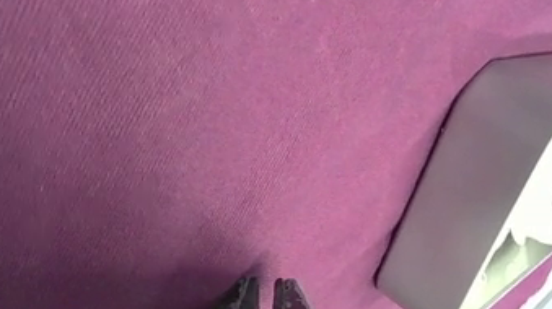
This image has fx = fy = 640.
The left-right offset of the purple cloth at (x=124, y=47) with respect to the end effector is 1.5 cm to the left.
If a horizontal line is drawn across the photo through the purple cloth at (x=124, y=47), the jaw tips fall below it.
